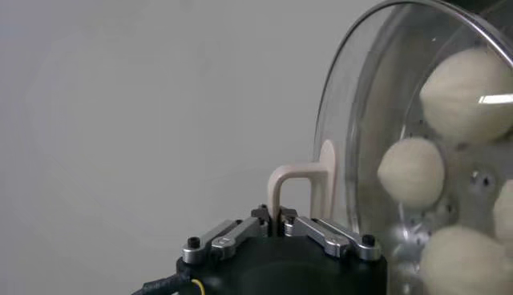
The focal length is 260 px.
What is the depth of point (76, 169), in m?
0.56
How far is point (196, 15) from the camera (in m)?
0.51
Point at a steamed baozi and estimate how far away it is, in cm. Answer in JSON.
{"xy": [411, 171], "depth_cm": 27.5}
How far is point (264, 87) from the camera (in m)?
0.52
